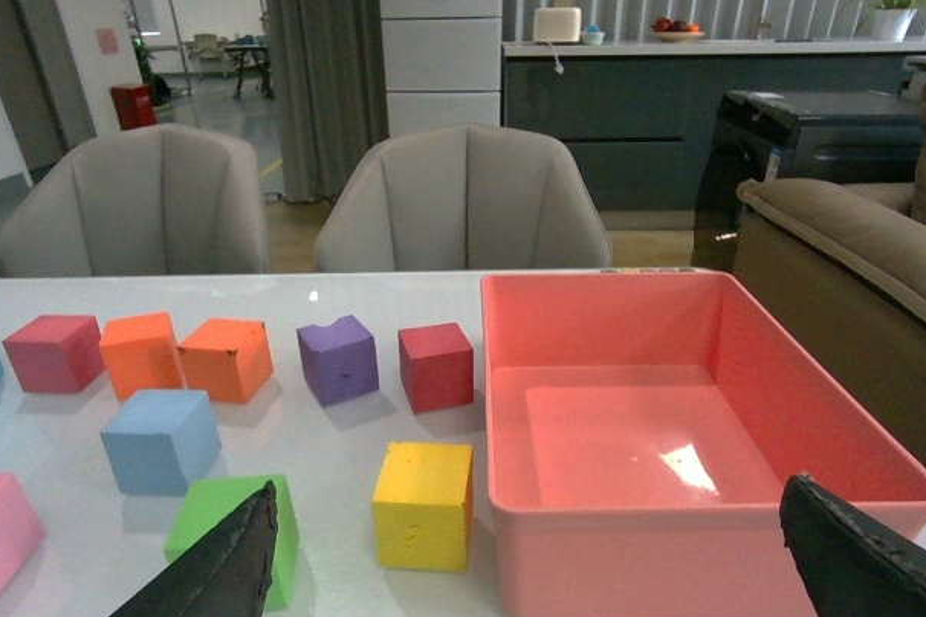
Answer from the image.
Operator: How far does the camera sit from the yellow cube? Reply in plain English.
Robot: Depth: 39.2 cm.
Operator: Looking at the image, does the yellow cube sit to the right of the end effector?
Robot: no
